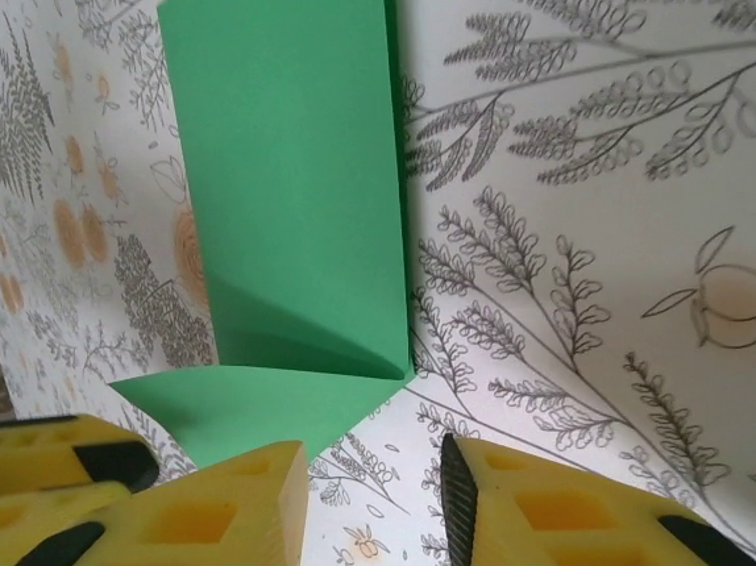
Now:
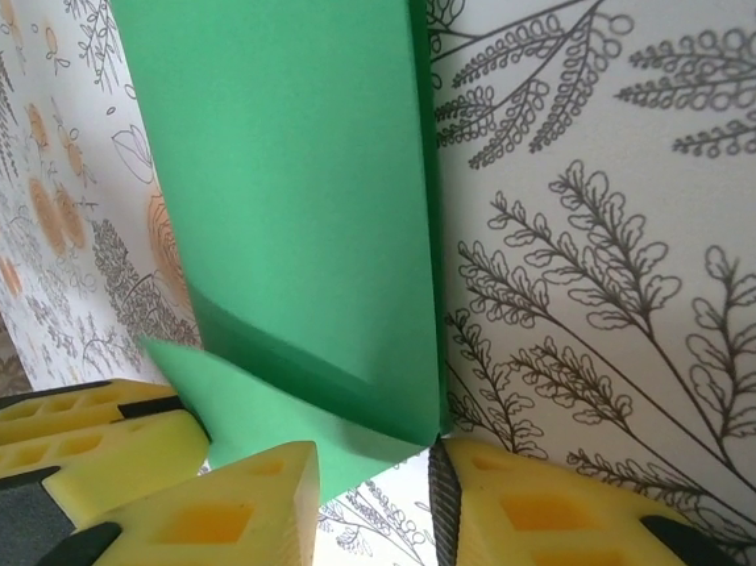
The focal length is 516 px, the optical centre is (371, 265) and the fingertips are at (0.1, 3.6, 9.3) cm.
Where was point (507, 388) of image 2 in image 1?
[450, 341]
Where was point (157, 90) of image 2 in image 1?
[200, 131]
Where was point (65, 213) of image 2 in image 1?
[89, 231]
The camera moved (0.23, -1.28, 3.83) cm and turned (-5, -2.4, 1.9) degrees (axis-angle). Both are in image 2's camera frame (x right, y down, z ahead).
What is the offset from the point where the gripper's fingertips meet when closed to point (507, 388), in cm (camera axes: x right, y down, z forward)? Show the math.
In image 1: (450, 341)
Lens distortion: small
Corrected for the turn = (450, 341) rotated by (5, 2.4, -1.9) degrees = (473, 293)
Disparity in y = 293 - 388 = -95 px
Pixels from centre = 293 - 265 = 28 px
Depth = (focal length * move down - pixels from centre * move ahead) / disparity = (516 * (-1.28) - 28 * 3.83) / (-95) = (-660.48 - 107.24) / (-95) = -767.72 / (-95) = 8.1 cm
Right of the camera = (x - centre x) * depth / focal length = (507 - 371) * 8.1 / 516 = 2.1 cm
Down from the camera = (y - centre y) * depth / focal length = (388 - 265) * 8.1 / 516 = 1.9 cm
From the fingertips = (right, down, depth) - fingertips = (2.1, 1.9, 8.1) - (0.1, 3.6, 9.3) = (2.0, -1.7, -1.2) cm
Would the fingertips close on that exact spot? no
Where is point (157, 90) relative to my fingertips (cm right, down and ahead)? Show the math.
In image 1: (200, 131)
Lens distortion: small
Corrected for the turn = (200, 131) rotated by (5, 2.4, -1.9) degrees = (214, 89)
Disparity in x = 214 - 157 = 57 px
Pixels from centre = 214 - 371 = -157 px
Depth = (focal length * move right - pixels from centre * move ahead) / disparity = (516 * 0.23 - (-157) * 3.83) / 57 = (118.68 - (-601.31)) / 57 = 719.99 / 57 = 12.6 cm
Right of the camera = (x - centre x) * depth / focal length = (157 - 371) * 12.6 / 516 = -5.2 cm
Down from the camera = (y - centre y) * depth / focal length = (90 - 265) * 12.6 / 516 = -4.3 cm
From the fingertips = (right, down, depth) - fingertips = (-5.2, -4.3, 12.6) - (0.1, 3.6, 9.3) = (-5.3, -7.9, 3.3) cm
Would the fingertips close on that exact spot? no
